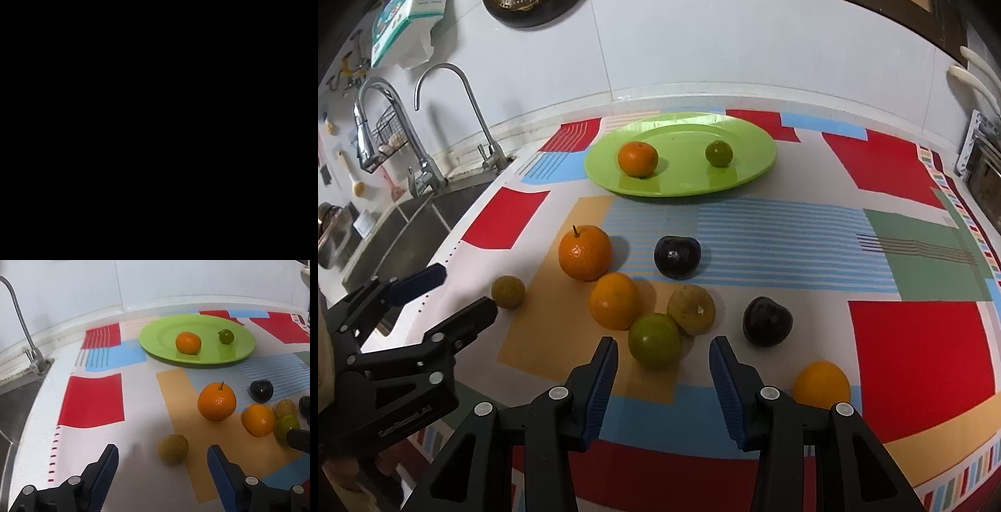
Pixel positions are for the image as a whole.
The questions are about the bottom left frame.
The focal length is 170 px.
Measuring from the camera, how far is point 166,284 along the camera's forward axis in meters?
0.37

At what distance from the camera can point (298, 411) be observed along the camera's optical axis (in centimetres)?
16.1

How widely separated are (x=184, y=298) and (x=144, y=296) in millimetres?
106

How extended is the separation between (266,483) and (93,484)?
0.14 metres

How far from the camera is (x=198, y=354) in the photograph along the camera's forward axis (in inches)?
10.45

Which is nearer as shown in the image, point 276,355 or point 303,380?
point 303,380

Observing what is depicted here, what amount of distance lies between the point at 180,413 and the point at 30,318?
45.2cm

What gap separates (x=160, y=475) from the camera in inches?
5.28

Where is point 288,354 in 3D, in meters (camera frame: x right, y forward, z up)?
(0.266, 0.264, 0.072)

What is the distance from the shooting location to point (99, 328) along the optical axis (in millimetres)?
391

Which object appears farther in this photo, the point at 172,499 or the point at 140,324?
the point at 140,324

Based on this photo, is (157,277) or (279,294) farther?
(279,294)

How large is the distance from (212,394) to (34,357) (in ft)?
1.25

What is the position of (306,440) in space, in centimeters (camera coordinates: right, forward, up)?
(12.4, 9.2, -4.1)

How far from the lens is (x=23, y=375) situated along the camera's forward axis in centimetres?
35.5

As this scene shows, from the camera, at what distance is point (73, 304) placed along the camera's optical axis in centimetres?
35.9

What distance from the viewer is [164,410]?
193 mm

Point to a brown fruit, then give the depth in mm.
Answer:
[173, 447], 133 mm
